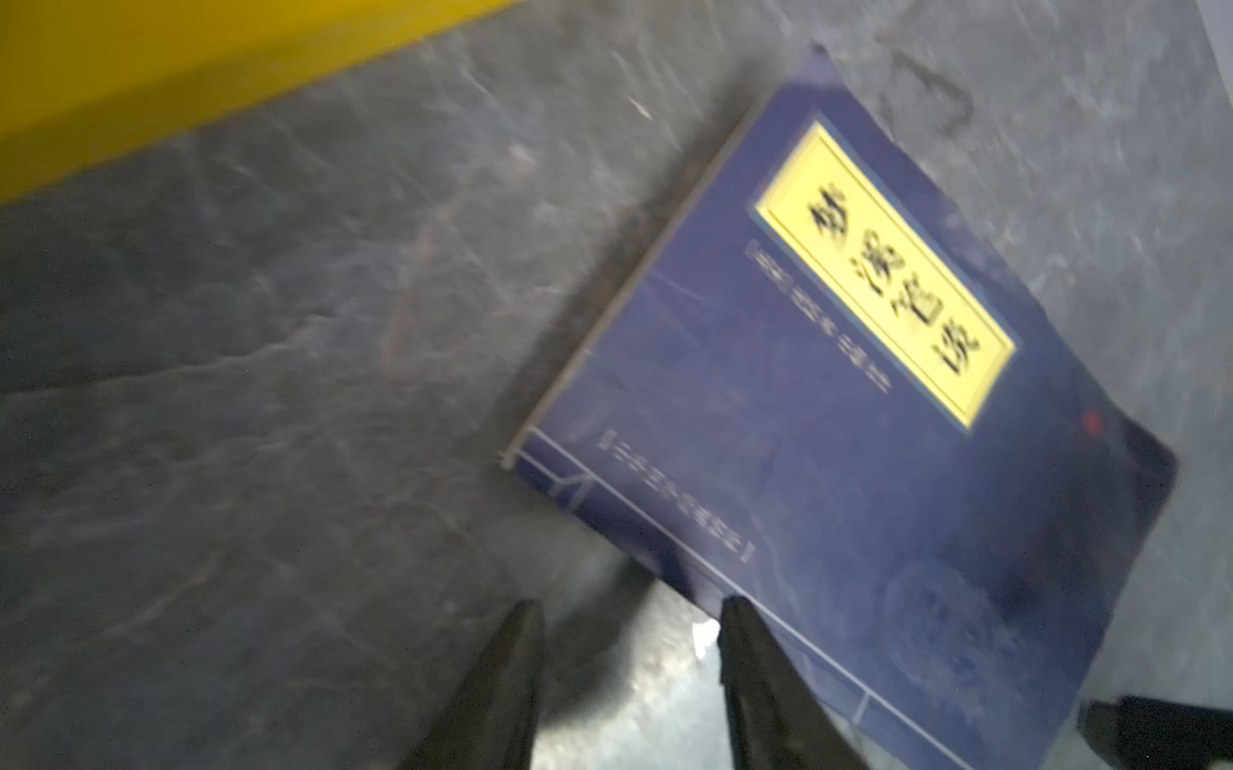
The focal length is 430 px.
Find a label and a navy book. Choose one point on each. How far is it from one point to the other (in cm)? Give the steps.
Label: at (824, 206), depth ≈ 12.0 cm
Navy book: at (824, 421), depth ≈ 11.7 cm
Offset across the image ≈ 5.6 cm
Depth offset = 12.0 − 11.7 = 0.3 cm
Distance = √(offset across the image² + depth offset²) = √(5.6² + 0.3²) = 5.6 cm
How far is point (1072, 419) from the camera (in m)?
0.147
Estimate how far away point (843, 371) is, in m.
0.120
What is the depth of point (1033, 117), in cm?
17.9
